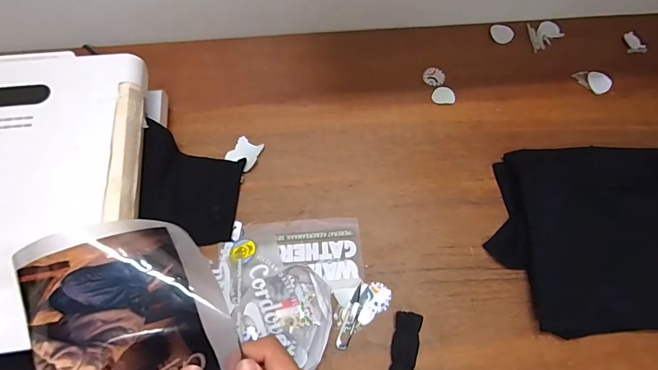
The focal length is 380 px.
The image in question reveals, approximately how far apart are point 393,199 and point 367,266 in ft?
0.491

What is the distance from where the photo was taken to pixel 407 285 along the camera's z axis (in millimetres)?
743

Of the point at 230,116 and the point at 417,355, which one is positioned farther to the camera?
the point at 230,116

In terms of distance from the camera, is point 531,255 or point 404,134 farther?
point 404,134

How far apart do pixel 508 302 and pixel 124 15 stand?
42.16 inches

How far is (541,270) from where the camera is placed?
74.2 centimetres

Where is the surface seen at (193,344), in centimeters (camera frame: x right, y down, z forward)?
(-8.6, 10.2, 24.7)

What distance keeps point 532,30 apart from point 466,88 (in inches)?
11.07

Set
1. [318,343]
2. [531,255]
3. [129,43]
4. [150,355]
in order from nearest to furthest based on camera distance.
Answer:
[150,355] < [318,343] < [531,255] < [129,43]

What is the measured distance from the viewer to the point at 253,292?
688mm

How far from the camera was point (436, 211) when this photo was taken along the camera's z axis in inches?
31.23

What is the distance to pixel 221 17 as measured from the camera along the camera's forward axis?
3.165 ft

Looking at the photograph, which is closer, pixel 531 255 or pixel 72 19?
pixel 531 255

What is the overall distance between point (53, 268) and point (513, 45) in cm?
108.1

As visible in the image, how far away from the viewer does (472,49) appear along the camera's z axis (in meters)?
0.984

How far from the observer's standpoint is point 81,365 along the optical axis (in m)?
0.228

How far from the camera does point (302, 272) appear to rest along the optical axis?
727mm

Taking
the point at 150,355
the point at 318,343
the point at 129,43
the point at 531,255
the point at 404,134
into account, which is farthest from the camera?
the point at 129,43

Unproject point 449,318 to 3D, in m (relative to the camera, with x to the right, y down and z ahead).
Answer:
(0.230, 0.252, 0.719)

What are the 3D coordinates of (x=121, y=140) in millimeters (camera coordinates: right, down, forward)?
(-355, -77, 658)

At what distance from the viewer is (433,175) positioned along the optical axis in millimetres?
828

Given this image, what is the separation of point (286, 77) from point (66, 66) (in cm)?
44.8

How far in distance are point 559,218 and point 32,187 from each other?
3.124ft
